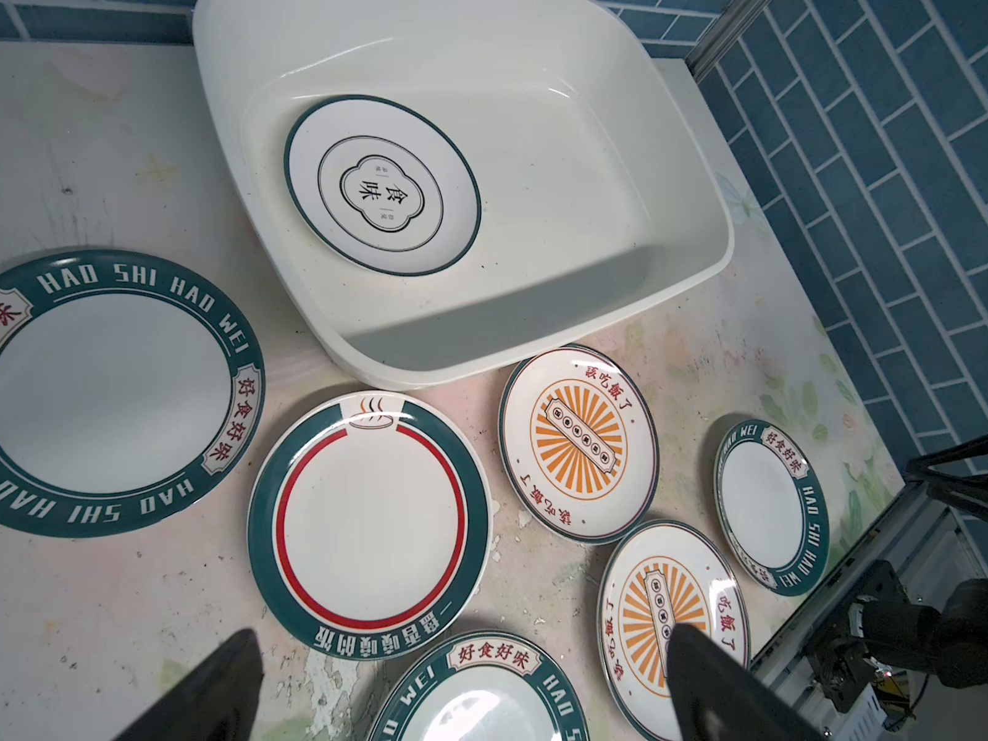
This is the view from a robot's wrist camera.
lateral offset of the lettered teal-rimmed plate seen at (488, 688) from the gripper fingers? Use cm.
2 cm to the right

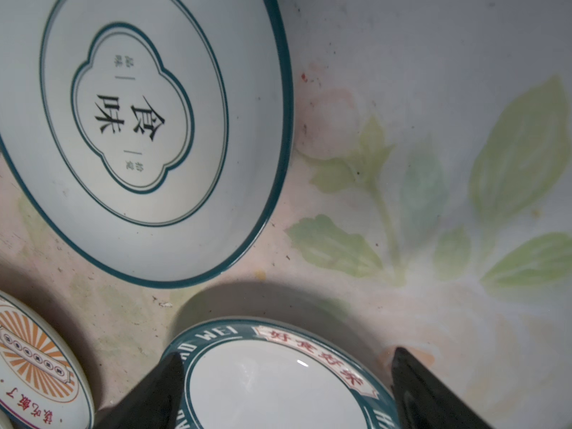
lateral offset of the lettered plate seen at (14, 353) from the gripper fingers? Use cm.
27 cm to the left

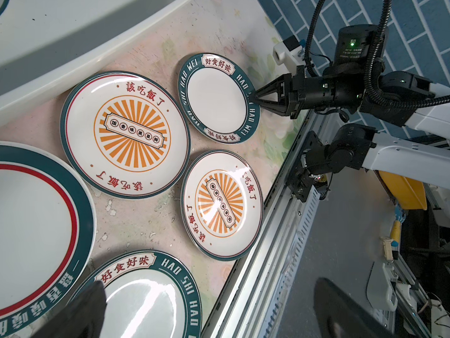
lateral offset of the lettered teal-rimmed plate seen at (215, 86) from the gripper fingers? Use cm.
2 cm to the right

